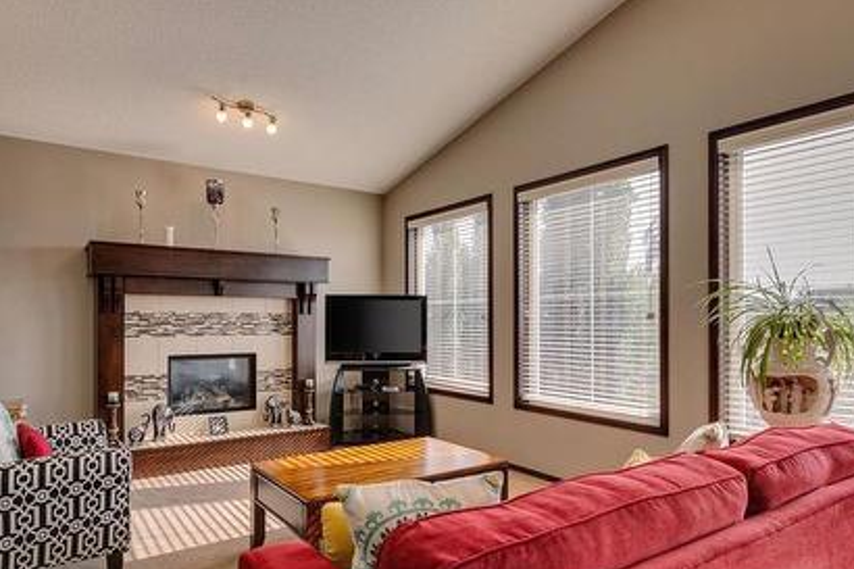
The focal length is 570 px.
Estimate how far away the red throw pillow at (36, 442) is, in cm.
249.8
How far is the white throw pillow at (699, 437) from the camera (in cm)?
191.0
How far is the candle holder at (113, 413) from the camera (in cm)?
427.0
